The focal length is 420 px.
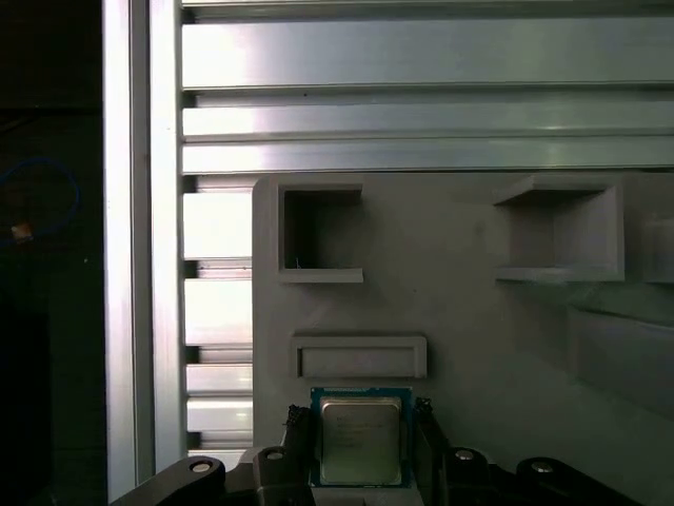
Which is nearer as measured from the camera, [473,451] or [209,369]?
[473,451]

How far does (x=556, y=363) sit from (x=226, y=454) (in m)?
0.157

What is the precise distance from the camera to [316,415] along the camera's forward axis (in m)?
0.147

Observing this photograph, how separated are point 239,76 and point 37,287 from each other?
1.119 m

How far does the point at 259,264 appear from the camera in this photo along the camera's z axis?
188mm

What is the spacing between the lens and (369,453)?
0.475ft

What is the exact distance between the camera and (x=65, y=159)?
105.0 cm

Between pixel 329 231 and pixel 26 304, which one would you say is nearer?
pixel 329 231

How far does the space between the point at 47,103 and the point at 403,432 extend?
1.267 m

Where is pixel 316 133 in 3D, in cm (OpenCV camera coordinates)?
(-1.0, -5.8, 19.5)

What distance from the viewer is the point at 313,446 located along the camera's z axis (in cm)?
14.3

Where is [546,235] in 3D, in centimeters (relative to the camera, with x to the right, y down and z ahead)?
(9.3, -1.0, 18.5)

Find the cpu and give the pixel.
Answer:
(360, 441)

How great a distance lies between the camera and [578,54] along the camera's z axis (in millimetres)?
194

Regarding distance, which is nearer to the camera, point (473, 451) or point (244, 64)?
point (473, 451)

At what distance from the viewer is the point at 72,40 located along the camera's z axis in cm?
105.1

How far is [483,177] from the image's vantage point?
188mm

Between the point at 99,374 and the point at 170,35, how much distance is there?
1.067m
